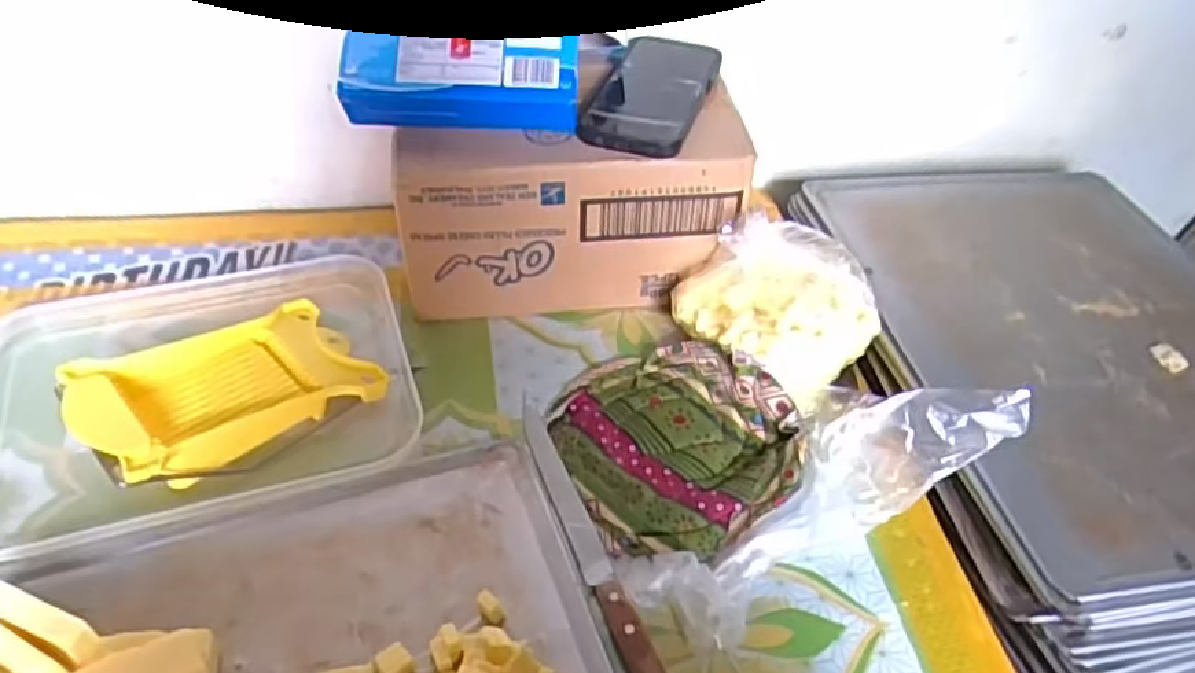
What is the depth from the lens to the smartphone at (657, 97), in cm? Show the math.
Opposite edges: (677, 40), (620, 152)
Physical size across the line of sight ≈ 10.2 cm
Size in pixels = sqrt((677 - 620)^2 + (152 - 40)^2) = 126 px
Focal length ≈ 860 px
Distance from the camera = focal length * physical size / size in pixels = 860 * 10.2 / 126 = 69.6 cm
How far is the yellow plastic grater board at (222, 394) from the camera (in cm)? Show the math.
Opposite edges: (78, 442), (373, 362)
Physical size across the line of sight ≈ 22.2 cm
Size in pixels = sqrt((373 - 78)^2 + (442 - 362)^2) = 306 px
Distance from the camera = focal length * physical size / size in pixels = 860 * 22.2 / 306 = 62.4 cm
